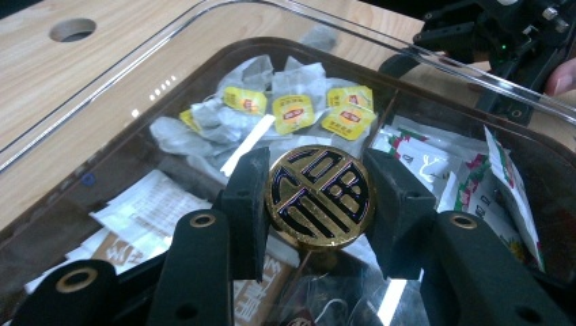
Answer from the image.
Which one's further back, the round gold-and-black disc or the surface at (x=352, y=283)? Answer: The surface at (x=352, y=283).
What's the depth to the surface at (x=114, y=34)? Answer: 33.5 centimeters.
